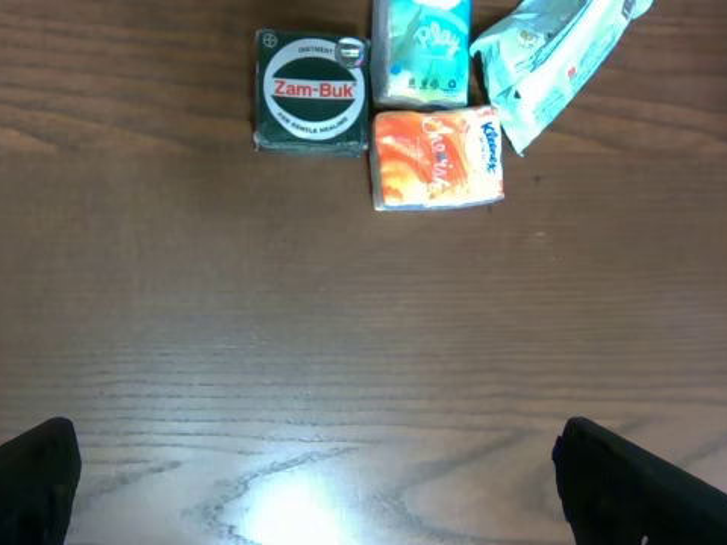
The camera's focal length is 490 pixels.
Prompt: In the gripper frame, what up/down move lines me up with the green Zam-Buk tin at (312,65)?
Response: up by 5.6 cm

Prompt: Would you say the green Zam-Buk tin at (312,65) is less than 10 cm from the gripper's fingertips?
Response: no

